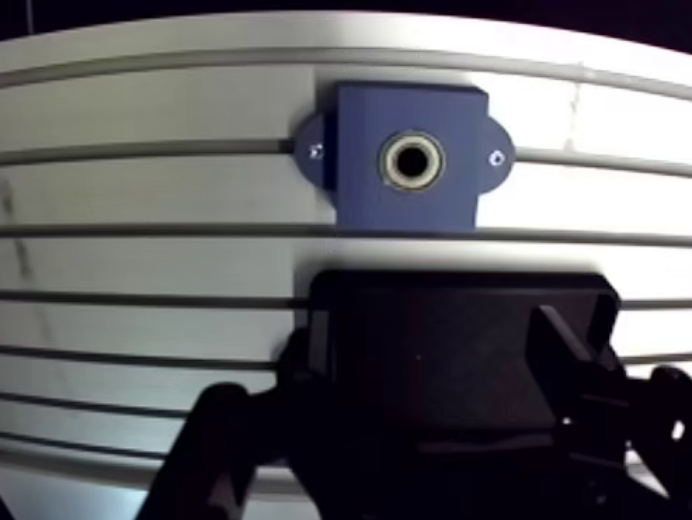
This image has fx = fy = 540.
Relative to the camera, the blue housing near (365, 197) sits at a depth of 27.5 centimeters.
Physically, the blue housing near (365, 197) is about 12.0 centimeters in length.
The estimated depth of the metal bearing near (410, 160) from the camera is 26.6 centimeters.
